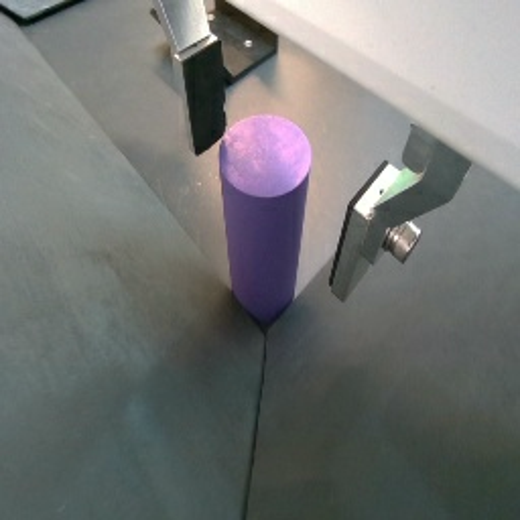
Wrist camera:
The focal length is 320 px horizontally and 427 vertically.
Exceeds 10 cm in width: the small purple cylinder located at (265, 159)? Nope.
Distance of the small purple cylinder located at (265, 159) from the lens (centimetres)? 16.6 cm.
